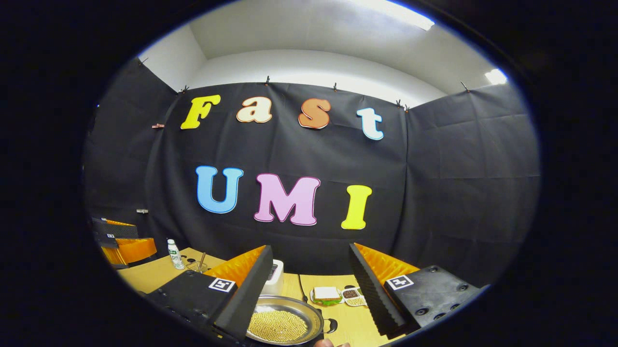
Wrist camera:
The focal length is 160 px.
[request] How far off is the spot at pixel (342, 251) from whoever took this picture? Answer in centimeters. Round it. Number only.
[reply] 87
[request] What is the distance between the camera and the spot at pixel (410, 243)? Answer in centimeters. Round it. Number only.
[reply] 80
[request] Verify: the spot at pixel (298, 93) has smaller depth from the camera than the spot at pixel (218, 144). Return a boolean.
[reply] false
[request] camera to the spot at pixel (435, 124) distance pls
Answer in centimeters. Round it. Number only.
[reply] 82
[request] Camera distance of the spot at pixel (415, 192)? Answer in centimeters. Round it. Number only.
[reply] 88
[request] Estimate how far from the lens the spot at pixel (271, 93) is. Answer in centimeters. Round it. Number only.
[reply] 93
